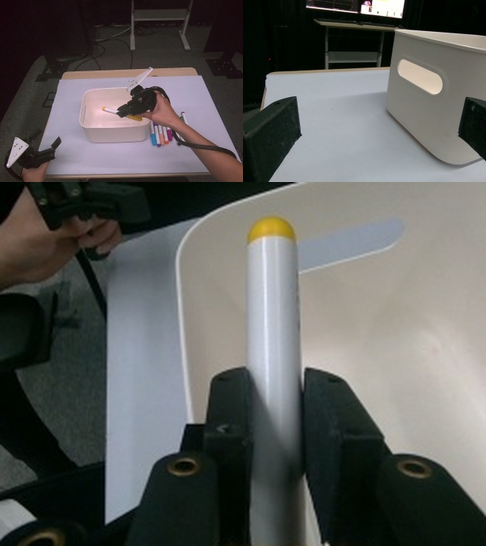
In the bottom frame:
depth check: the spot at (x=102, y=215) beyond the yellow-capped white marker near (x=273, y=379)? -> Yes
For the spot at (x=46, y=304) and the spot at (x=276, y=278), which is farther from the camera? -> The spot at (x=46, y=304)
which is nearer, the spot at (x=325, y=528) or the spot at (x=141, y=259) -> The spot at (x=325, y=528)
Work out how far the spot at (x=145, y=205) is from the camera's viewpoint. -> 276 mm
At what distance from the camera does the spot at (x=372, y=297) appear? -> 291 mm
